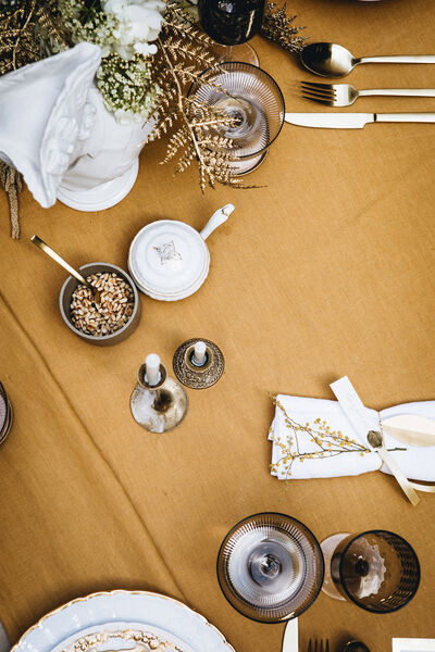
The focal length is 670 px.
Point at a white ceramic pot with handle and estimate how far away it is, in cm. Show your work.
Position in the image: (172, 256)
Edges: (137, 286), (233, 205)
Size in the image = √((233 − 137)² + (286 − 205)²) = 126 px
Physical size ≈ 12.9 cm
Distance = focal length × physical size / size in the image = 670 × 12.9 / 126 = 68.6 cm
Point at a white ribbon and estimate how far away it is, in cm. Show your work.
Position in the image: (372, 424)
Edges: (336, 380), (419, 501)
Size in the image = √((419 − 336)² + (501 − 380)²) = 147 px
Physical size ≈ 15.5 cm
Distance = focal length × physical size / size in the image = 670 × 15.5 / 147 = 70.6 cm
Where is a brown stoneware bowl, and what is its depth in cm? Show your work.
Position in the image: (99, 338)
Edges: (72, 276), (126, 338)
Size in the image = √((126 − 72)² + (338 − 276)²) = 82 px
Physical size ≈ 8.3 cm
Distance = focal length × physical size / size in the image = 670 × 8.3 / 82 = 67.8 cm
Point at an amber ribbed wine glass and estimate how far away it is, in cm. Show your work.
Position in the image: (270, 567)
Edges: (258, 514), (282, 621)
Size in the image = √((282 − 258)² + (621 − 514)²) = 110 px
Physical size ≈ 11.1 cm
Distance = focal length × physical size / size in the image = 670 × 11.1 / 110 = 67.6 cm
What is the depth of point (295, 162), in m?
0.75
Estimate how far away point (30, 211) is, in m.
0.73
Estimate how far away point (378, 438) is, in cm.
70.3
